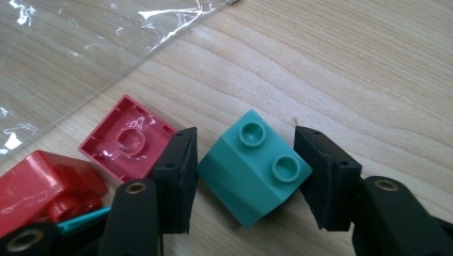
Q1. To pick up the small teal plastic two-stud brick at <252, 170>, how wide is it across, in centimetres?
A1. 3cm

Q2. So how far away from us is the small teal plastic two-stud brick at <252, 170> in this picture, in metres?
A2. 0.07m

